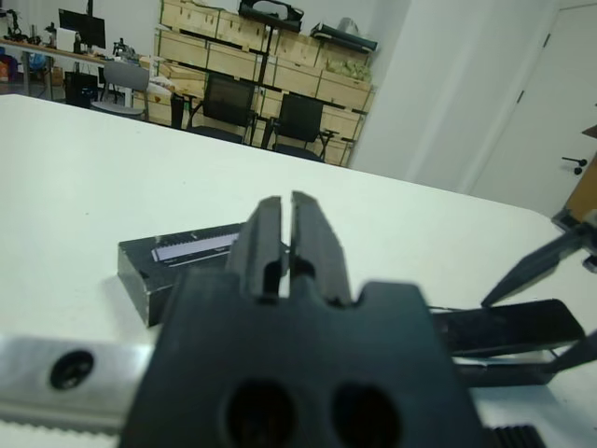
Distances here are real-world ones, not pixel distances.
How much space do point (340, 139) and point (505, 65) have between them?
153.3cm

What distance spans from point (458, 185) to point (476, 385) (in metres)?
3.22

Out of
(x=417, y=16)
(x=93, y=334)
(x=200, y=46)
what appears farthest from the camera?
(x=200, y=46)

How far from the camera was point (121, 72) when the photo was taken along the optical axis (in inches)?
87.35

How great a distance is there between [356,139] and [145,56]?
2.33 m

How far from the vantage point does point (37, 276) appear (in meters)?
0.17

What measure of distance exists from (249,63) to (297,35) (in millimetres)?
519

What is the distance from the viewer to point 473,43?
91.95 inches

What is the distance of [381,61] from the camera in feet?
8.47

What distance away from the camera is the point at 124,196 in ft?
0.93

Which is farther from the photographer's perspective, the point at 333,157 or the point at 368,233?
the point at 333,157

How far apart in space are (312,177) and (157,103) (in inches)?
94.70

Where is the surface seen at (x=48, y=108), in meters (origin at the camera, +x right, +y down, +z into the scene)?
(-0.462, -0.231, 0.535)

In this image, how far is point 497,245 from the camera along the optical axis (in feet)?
1.48

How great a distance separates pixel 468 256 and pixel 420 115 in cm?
268.9

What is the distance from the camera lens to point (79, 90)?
287.9 cm

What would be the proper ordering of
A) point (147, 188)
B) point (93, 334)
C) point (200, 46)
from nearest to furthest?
point (93, 334) < point (147, 188) < point (200, 46)

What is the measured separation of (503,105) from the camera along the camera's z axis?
251.3 centimetres

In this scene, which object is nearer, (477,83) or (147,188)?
(147,188)

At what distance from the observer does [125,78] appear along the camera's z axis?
7.381 feet

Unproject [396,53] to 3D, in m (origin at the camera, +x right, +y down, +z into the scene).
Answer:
(1.005, -1.505, 2.403)

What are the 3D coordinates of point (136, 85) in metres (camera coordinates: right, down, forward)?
(-1.217, -1.172, 2.296)

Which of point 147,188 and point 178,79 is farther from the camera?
point 178,79
